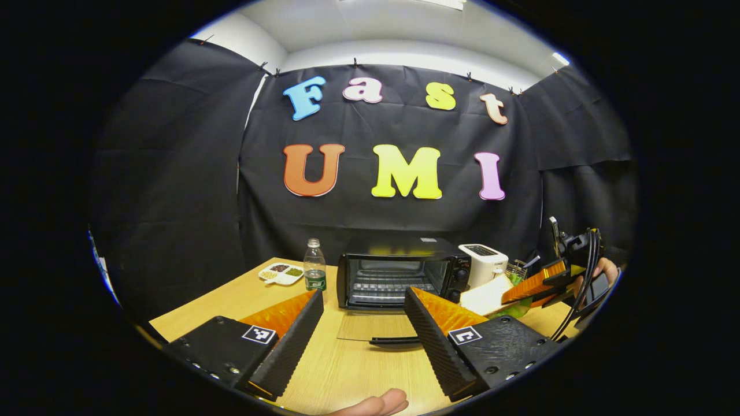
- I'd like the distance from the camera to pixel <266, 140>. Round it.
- 81 cm.
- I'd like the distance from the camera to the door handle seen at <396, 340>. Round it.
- 27 cm.
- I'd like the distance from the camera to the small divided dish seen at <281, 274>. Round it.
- 59 cm.
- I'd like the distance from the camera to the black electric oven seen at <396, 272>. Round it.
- 60 cm.
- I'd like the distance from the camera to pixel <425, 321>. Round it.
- 9 cm.
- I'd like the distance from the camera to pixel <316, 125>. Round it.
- 85 cm.
